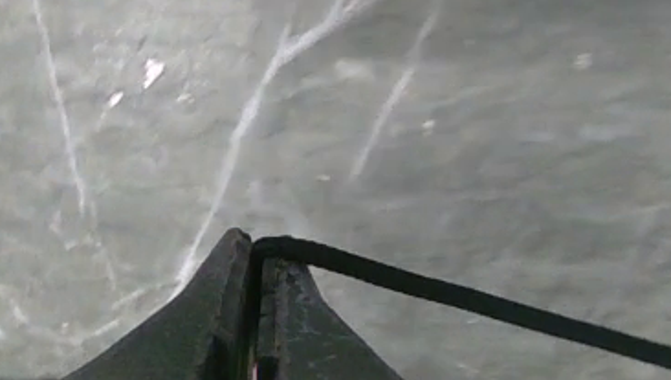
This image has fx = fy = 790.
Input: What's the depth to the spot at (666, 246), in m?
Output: 0.207 m.
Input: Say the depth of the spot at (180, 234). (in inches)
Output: 8.4 in.
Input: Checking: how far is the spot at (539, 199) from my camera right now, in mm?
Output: 202 mm.
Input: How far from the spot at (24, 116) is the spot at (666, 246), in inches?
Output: 6.6 in.
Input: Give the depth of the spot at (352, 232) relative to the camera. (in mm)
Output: 211 mm.
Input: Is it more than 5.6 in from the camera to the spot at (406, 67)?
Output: Yes.
